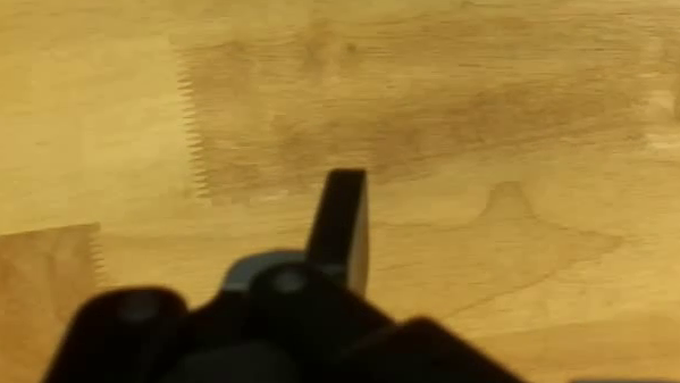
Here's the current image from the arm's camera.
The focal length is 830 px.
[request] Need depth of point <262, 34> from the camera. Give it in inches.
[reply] ~14 in
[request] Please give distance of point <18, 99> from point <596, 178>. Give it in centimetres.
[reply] ~25 cm
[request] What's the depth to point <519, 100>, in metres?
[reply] ~0.36 m
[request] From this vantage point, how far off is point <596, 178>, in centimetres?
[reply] ~37 cm
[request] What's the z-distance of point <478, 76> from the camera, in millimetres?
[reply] ~358 mm
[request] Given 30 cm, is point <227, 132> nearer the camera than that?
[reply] no
